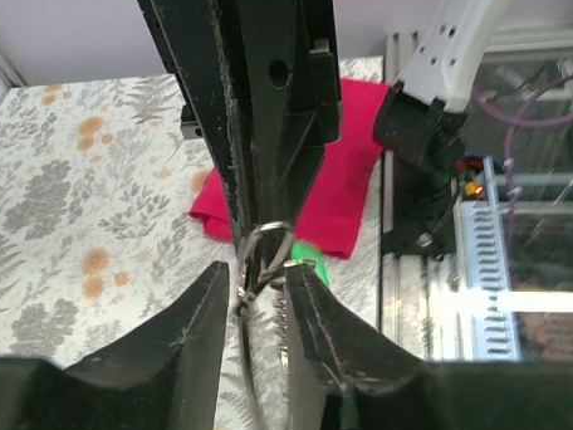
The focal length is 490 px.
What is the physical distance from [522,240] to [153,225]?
1.481ft

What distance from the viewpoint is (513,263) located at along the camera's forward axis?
534 mm

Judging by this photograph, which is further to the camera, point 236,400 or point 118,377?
point 236,400

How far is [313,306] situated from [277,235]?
0.081m

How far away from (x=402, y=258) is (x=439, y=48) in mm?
228

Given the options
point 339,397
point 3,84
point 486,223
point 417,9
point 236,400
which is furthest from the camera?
point 3,84

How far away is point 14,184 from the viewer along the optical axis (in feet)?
2.478

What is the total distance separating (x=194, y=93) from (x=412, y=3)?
26.82 inches

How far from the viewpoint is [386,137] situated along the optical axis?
0.516 meters

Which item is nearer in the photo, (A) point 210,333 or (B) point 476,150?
(A) point 210,333

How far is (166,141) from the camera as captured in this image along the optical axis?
748 mm

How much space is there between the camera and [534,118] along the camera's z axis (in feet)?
2.146

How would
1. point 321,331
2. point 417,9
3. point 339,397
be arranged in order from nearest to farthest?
1. point 339,397
2. point 321,331
3. point 417,9

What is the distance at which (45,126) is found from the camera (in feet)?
2.723

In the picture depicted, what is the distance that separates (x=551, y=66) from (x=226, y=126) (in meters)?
0.688

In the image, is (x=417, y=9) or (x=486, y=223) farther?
(x=417, y=9)

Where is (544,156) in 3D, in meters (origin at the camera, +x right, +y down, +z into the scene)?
(0.317, -0.072, 0.610)

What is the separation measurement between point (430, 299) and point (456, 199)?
0.130 meters

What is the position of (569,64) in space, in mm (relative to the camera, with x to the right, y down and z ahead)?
(402, -213, 704)

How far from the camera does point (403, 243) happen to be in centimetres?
56.1

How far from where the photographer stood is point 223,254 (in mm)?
606

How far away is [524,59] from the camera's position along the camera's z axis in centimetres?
72.4

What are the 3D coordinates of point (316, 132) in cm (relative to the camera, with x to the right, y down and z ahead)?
(1.3, -3.7, 22.1)
